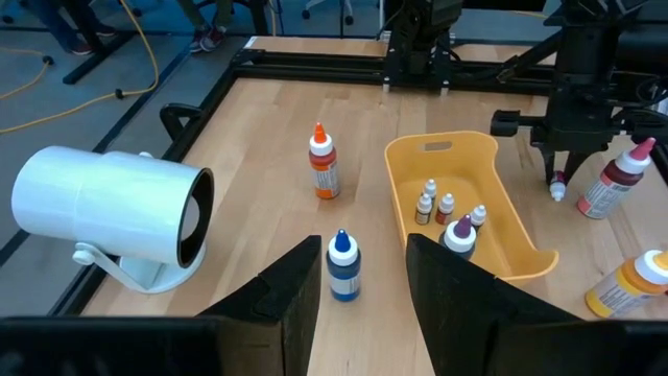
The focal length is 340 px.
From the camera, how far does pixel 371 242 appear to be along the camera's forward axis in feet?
1.41

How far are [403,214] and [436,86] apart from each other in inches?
11.74

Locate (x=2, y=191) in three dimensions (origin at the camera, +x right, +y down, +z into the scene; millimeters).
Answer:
(-1757, 1, 1759)

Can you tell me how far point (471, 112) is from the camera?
0.59 m

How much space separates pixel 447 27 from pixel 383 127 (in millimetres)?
201

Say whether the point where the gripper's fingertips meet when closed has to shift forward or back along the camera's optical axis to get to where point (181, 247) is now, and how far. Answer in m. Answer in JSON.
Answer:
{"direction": "forward", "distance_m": 0.231}

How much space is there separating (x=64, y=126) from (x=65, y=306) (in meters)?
2.28

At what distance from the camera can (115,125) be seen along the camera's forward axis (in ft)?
6.79

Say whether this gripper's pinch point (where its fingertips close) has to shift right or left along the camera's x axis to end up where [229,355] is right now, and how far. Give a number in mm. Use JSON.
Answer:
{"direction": "left", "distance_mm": 22}

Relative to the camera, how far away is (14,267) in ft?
4.82

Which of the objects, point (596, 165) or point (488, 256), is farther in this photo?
point (596, 165)

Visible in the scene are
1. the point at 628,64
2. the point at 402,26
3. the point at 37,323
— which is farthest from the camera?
the point at 402,26

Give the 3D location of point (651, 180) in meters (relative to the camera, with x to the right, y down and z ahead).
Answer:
(0.442, -0.016, 0.470)

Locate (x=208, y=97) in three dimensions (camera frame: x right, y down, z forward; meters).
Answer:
(-0.241, -0.175, 0.628)

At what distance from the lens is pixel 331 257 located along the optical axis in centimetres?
31.9

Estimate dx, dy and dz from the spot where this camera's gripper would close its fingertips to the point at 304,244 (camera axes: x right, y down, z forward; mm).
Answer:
(-19, -4, -14)

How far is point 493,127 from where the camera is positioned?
0.45m

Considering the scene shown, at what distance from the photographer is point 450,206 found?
1.347ft

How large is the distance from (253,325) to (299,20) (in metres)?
3.31

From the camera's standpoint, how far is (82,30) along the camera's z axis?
99.57 inches

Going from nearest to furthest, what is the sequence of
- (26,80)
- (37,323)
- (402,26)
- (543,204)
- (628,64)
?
1. (37,323)
2. (628,64)
3. (543,204)
4. (402,26)
5. (26,80)

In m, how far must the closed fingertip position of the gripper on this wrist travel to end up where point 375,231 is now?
0.34

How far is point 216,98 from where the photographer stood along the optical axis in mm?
636

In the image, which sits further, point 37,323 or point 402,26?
point 402,26

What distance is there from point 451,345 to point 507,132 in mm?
435

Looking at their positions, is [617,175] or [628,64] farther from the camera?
[617,175]

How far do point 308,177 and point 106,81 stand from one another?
8.615 feet
